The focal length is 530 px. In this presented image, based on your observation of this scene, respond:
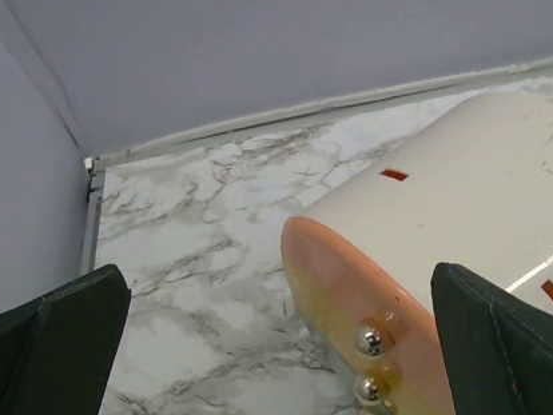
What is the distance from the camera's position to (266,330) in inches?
20.72

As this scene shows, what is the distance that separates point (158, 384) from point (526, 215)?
15.22 inches

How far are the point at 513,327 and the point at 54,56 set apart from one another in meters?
0.665

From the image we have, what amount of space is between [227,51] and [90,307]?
580 mm

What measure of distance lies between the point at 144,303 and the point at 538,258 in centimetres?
42.9

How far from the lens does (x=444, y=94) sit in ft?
2.271

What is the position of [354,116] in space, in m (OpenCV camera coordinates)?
(0.105, -0.121, 0.695)

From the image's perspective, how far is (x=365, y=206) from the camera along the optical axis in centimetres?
29.4

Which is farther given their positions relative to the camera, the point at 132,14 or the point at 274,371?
the point at 132,14

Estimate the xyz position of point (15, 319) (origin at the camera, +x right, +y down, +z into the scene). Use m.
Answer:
(-0.049, 0.021, 0.101)

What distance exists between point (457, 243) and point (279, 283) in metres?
0.315

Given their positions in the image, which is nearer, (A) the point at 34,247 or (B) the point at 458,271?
(B) the point at 458,271

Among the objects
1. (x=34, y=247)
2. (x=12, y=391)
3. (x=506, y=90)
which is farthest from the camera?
(x=506, y=90)

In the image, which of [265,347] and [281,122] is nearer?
[265,347]

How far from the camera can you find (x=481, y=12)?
652 millimetres

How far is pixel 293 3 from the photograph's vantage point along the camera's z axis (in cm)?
62.2

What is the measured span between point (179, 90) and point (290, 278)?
389 mm

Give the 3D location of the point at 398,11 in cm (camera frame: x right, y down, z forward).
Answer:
(15.2, -24.4, 64.2)

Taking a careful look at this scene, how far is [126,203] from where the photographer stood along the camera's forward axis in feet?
2.220

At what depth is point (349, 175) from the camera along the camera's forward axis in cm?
63.3

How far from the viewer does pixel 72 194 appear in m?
0.698

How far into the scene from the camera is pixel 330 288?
1.069 ft

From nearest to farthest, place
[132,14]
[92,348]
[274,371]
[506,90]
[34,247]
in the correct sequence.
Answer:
[92,348]
[274,371]
[34,247]
[132,14]
[506,90]
